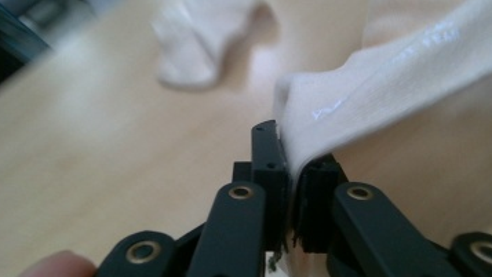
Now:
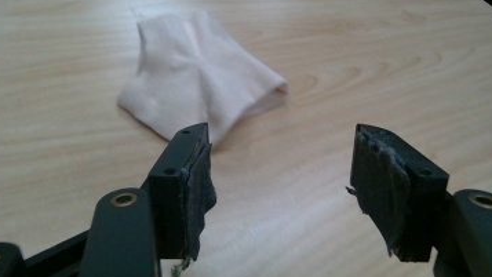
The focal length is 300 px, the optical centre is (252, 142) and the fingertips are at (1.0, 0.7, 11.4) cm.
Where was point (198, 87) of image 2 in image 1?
[195, 42]
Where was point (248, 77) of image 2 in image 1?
[231, 12]
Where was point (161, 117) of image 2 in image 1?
[183, 76]
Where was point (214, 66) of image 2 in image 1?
[202, 22]
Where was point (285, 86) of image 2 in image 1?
[261, 1]
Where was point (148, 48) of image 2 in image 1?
[160, 38]
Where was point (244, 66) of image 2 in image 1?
[223, 7]
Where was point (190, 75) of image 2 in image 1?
[189, 37]
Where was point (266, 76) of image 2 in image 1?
[239, 3]
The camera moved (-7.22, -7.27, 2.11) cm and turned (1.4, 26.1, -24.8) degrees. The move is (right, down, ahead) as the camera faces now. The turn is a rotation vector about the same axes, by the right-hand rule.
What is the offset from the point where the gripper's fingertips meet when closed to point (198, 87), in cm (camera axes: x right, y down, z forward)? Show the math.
In image 1: (195, 42)
Lens distortion: small
Without the rotation = (195, 42) rotated by (-1.4, -26.1, 24.8) degrees = (94, -16)
Parallax in x = 94 - 198 = -104 px
Pixels from centre = 94 - 252 = -158 px
Depth = (focal length × move right - pixels from centre × move ahead) / parallax = (300 × (-7.22) - (-158) × 2.11) / (-104) = (-2166 - (-333.38)) / (-104) = -1832.62 / (-104) = 17.6 cm
Right of the camera = (x - centre x) × depth / focal length = (198 - 252) × 17.6 / 300 = -3.2 cm
Down from the camera = (y - centre y) × depth / focal length = (87 - 142) × 17.6 / 300 = -3.2 cm
From the fingertips = (right, down, depth) - fingertips = (-3.2, -3.2, 17.6) - (1.0, 0.7, 11.4) = (-4.2, -3.9, 6.2) cm
If I closed now, would that point be between the fingertips? no
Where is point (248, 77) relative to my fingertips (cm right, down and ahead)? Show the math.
In image 1: (231, 12)
Lens distortion: small
Without the rotation = (231, 12) rotated by (-1.4, -26.1, 24.8) degrees = (149, -19)
Parallax in x = 149 - 248 = -99 px
Pixels from centre = 149 - 252 = -103 px
Depth = (focal length × move right - pixels from centre × move ahead) / parallax = (300 × (-7.22) - (-103) × 2.11) / (-99) = (-2166 - (-217.33)) / (-99) = -1948.67 / (-99) = 19.7 cm
Right of the camera = (x - centre x) × depth / focal length = (248 - 252) × 19.7 / 300 = -0.3 cm
Down from the camera = (y - centre y) × depth / focal length = (77 - 142) × 19.7 / 300 = -4.3 cm
From the fingertips = (right, down, depth) - fingertips = (-0.3, -4.3, 19.7) - (1.0, 0.7, 11.4) = (-1.3, -5.0, 8.3) cm
If I closed now, would that point be between the fingertips? no
